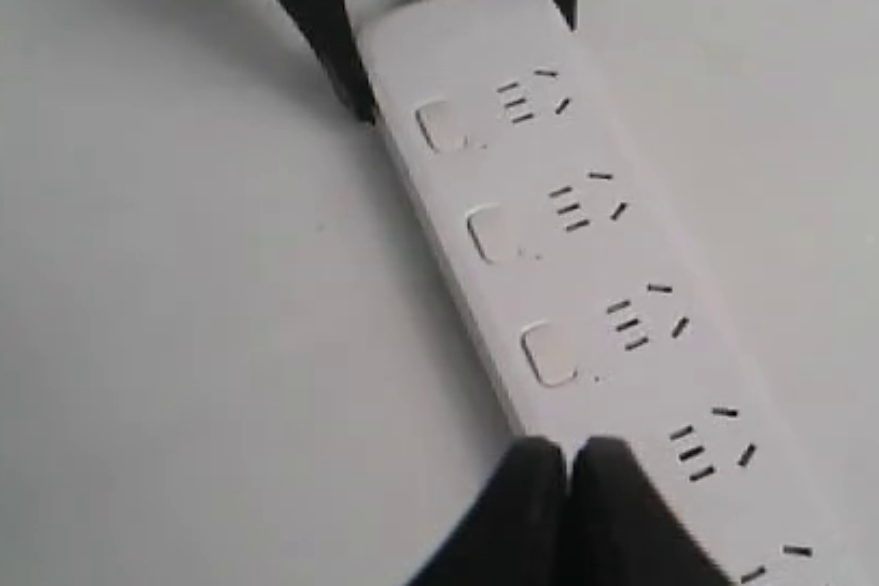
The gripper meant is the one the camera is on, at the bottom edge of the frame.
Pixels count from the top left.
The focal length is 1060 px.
Sideways distance, fingertips to the power strip? Roughly is fine.
=> Roughly 1 centimetre right.
Along the gripper's pointing direction, how far is the fingertip plane from the power strip? Roughly is fine.
=> 19 centimetres more.
